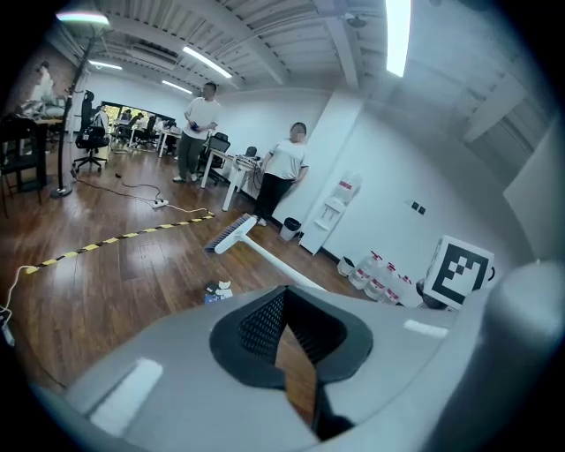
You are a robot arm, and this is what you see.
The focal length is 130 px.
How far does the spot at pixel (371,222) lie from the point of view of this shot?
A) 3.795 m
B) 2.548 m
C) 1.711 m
C)
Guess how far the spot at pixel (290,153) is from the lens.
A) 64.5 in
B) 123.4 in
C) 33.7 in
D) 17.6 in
A)
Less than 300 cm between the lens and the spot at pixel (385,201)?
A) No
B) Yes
B)
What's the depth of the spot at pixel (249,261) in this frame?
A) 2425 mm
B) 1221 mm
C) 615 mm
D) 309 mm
B)
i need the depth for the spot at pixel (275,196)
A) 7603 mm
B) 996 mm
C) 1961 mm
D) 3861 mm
C)
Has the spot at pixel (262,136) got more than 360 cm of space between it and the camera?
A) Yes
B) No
B)
